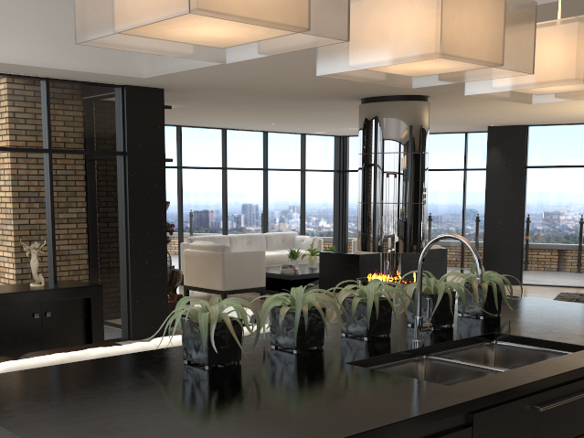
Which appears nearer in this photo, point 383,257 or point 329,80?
point 329,80

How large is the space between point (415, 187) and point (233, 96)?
2407 millimetres

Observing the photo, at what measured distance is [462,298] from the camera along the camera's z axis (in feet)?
10.9

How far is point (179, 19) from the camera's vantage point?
214 centimetres

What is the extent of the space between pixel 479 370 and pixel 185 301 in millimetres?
1045

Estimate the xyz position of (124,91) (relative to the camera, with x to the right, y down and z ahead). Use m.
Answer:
(-1.76, -1.33, 8.66)

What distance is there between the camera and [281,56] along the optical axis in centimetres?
687

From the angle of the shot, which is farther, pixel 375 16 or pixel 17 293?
pixel 17 293

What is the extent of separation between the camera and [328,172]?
1658cm

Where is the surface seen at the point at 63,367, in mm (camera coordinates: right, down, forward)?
(-743, 479, 2571)

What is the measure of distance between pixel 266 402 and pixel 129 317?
687 cm

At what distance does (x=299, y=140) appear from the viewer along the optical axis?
16.0 metres

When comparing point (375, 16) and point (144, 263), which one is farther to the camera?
point (144, 263)

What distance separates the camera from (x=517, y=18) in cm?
286

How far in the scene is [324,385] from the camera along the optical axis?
2341mm

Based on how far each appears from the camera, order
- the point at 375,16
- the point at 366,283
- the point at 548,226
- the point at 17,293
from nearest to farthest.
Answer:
the point at 375,16 < the point at 17,293 < the point at 366,283 < the point at 548,226

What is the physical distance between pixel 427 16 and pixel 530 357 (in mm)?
1375

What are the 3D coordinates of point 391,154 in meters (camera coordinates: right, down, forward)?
(1.17, -0.74, 9.70)

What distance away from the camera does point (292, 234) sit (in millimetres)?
15466

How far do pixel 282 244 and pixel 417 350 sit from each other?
12.4 metres

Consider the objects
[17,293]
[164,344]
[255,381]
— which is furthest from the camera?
[17,293]

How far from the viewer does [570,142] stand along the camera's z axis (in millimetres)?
13800

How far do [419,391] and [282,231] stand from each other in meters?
13.5
